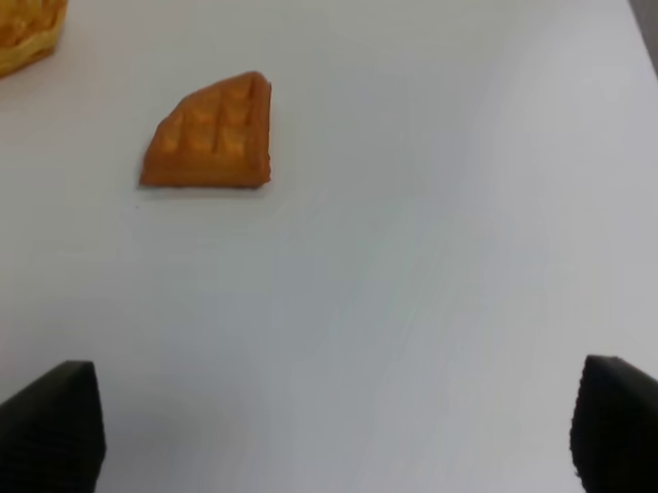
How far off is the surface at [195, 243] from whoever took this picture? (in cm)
41.6 cm
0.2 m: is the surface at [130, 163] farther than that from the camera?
yes
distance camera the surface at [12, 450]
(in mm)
86 mm
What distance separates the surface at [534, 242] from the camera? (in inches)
16.6 in
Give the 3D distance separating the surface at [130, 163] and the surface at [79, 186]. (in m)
0.037 m
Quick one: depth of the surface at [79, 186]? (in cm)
43.2 cm
